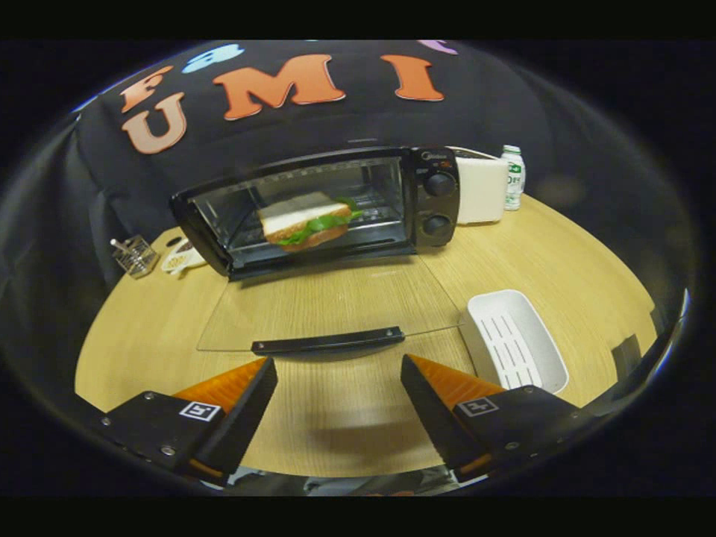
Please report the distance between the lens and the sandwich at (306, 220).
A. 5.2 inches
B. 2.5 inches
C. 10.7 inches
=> C
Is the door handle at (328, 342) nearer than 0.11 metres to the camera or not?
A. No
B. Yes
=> A
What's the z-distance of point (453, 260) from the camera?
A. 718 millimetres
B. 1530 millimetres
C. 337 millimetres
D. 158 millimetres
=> C
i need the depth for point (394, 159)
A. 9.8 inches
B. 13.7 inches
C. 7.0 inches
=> A
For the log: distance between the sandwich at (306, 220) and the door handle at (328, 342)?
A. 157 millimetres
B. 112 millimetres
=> A
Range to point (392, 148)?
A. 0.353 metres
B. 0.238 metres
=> B
